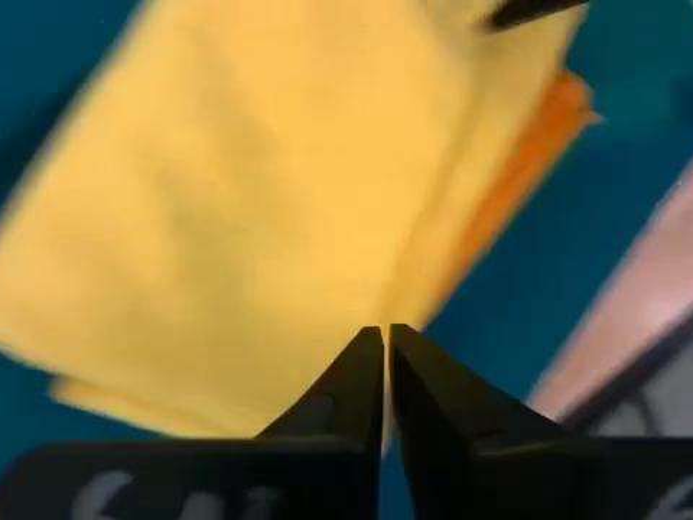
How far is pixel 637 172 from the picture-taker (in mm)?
241

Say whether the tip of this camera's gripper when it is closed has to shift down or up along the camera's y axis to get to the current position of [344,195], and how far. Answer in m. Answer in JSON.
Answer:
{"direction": "up", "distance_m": 0.040}

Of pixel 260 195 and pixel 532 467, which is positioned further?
pixel 260 195

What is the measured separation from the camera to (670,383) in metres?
0.27

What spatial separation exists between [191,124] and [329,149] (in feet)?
0.13

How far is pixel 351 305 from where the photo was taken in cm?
14.8

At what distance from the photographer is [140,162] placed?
0.12m

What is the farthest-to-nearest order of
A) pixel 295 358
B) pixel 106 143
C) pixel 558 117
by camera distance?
pixel 558 117
pixel 295 358
pixel 106 143

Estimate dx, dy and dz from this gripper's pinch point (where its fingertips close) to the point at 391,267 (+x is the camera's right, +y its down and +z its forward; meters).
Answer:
(0.006, -0.018, 0.043)

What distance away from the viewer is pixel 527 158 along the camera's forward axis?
22.9cm

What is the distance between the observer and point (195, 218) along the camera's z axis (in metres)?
0.13

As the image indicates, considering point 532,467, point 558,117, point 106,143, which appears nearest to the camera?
point 532,467

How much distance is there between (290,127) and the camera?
136 millimetres

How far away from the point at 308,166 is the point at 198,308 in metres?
0.05

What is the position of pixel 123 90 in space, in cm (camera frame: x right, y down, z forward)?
(-5.7, -4.3, 11.8)

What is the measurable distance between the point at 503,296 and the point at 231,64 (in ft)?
0.51

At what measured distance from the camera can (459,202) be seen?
0.16 metres

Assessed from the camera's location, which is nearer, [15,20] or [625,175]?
[15,20]

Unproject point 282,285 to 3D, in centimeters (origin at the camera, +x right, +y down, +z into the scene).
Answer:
(-1.9, 0.8, 14.0)

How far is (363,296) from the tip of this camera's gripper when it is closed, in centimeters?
4.1

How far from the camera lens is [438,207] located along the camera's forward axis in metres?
0.16

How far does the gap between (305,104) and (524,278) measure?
13.9 centimetres

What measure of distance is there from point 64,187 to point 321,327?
0.08 meters

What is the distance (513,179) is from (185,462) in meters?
0.22

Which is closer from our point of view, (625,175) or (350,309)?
(350,309)

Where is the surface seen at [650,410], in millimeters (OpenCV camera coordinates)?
(171, 85, 263)

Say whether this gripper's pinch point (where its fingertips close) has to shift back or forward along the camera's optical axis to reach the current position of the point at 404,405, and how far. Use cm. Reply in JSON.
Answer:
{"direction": "back", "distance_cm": 2.3}
